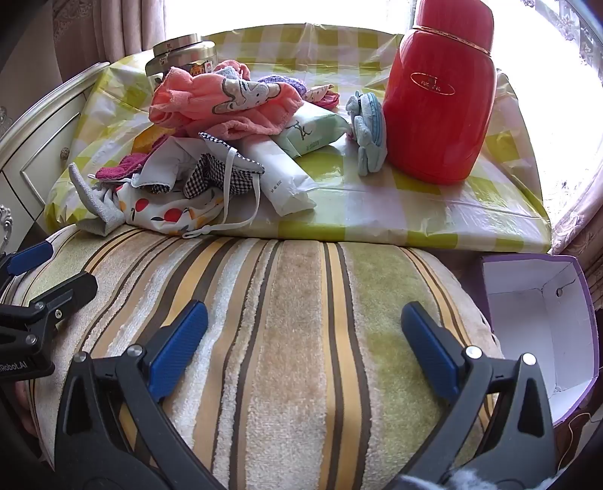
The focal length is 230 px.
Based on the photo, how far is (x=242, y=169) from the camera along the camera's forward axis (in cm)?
15.7

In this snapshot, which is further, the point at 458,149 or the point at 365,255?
the point at 458,149

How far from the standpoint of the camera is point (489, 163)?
0.28 metres

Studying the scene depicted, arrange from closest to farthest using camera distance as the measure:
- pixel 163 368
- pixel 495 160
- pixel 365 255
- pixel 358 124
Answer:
pixel 163 368 < pixel 365 255 < pixel 358 124 < pixel 495 160

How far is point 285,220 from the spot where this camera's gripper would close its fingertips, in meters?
0.09

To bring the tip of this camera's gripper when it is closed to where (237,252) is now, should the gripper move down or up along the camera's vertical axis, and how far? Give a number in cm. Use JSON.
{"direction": "up", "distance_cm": 2.4}

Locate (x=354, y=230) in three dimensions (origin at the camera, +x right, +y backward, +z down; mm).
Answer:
(41, -194, -3)

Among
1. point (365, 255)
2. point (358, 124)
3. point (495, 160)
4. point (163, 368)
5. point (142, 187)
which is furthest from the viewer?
point (495, 160)

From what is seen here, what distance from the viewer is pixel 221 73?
232 mm

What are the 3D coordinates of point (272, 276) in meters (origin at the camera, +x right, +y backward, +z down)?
(-0.019, -0.132, 0.024)

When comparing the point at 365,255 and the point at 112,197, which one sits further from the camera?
the point at 112,197

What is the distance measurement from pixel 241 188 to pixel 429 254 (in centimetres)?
17.4

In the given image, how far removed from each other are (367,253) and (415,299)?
2.03 inches

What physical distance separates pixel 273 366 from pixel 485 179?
0.34m

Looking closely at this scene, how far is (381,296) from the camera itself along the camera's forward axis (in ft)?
0.40

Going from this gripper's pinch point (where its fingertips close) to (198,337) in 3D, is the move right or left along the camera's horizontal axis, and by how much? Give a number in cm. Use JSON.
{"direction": "left", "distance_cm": 5.1}

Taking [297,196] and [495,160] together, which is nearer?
[297,196]

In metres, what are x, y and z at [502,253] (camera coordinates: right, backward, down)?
(0.232, -0.198, 0.022)

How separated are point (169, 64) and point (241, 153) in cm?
24.8

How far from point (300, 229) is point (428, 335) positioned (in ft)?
0.45

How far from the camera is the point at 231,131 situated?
200 millimetres

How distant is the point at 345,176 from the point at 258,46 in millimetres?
551

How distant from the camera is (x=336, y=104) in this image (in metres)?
0.35

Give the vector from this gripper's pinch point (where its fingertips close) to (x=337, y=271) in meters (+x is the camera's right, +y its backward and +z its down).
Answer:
(0.018, -0.007, -0.015)

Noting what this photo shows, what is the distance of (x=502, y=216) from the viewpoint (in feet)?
0.68

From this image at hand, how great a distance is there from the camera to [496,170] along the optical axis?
26.8 centimetres

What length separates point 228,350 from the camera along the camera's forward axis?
90mm
